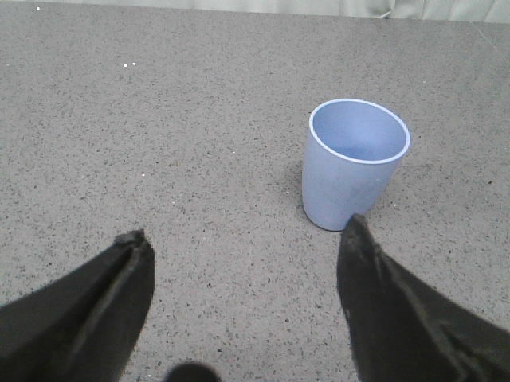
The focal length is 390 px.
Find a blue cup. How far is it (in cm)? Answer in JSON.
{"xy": [358, 141], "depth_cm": 35.8}
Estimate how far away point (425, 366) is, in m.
0.072
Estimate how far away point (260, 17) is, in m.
0.668
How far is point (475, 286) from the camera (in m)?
0.339
